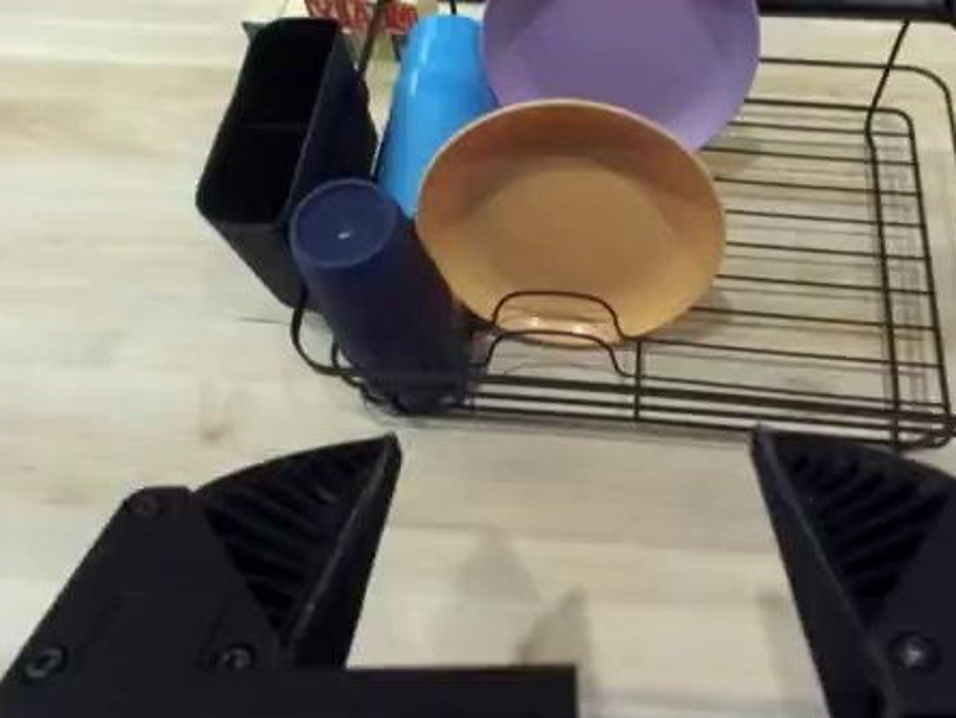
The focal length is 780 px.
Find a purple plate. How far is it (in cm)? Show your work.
Location: (620, 54)
Edges: (487, 76), (753, 76)
Apparent span = 753 - 487 = 266 px
Physical span ≈ 17.3 cm
Depth = focal length * physical span / apparent span = 780 * 17.3 / 266 = 50.7 cm
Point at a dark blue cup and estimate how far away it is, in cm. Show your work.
Location: (374, 279)
Edges: (328, 324), (433, 266)
Apparent span = sqrt((433 - 328)^2 + (324 - 266)^2) = 120 px
Physical span ≈ 6.1 cm
Depth = focal length * physical span / apparent span = 780 * 6.1 / 120 = 39.6 cm
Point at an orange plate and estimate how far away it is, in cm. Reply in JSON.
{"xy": [566, 215], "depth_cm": 45.3}
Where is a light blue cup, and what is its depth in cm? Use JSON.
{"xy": [438, 108], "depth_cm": 49.9}
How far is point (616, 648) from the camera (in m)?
0.444
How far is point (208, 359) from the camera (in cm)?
52.2
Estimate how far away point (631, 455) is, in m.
0.491
